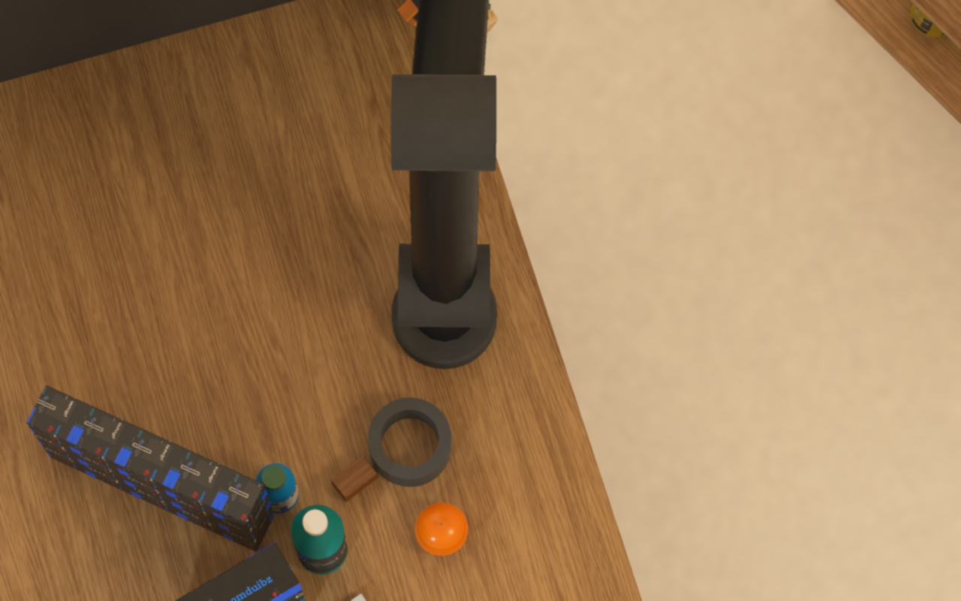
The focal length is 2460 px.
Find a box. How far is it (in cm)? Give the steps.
Position in the image: (152, 468)
Edges: (31, 413), (270, 522)
Span in the image = sqrt((270 - 31)^2 + (522 - 413)^2) = 263 px
Physical span: about 33.9 cm
Depth = focal length * physical span / span in the image = 2460 * 33.9 / 263 = 317.1 cm
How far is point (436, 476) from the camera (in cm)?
323.3
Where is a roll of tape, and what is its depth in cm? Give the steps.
Position in the image: (405, 412)
Edges: (409, 397), (409, 486)
Span in the image = 486 - 397 = 89 px
Physical span: about 11.6 cm
Depth = focal length * physical span / span in the image = 2460 * 11.6 / 89 = 320.6 cm
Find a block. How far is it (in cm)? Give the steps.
Position in the image: (353, 478)
Edges: (337, 491), (370, 466)
Span in the image = sqrt((370 - 337)^2 + (491 - 466)^2) = 41 px
Physical span: about 5.5 cm
Depth = focal length * physical span / span in the image = 2460 * 5.5 / 41 = 330.0 cm
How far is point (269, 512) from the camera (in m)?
3.17
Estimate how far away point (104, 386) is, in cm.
326.8
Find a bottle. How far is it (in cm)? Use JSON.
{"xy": [279, 487], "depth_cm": 312.4}
